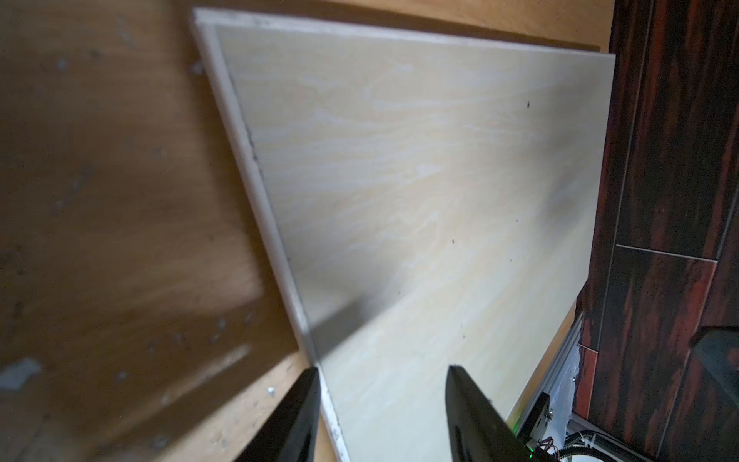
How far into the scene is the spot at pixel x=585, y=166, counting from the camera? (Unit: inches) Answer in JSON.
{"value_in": 13.4}

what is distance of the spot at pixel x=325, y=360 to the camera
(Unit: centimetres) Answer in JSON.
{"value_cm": 10.7}

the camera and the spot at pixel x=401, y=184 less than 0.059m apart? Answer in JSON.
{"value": false}

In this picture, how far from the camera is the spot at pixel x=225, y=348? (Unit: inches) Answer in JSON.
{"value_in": 3.4}

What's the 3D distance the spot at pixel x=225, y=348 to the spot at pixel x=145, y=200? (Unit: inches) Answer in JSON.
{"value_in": 1.9}

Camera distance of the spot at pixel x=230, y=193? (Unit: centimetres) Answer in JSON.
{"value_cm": 8.0}

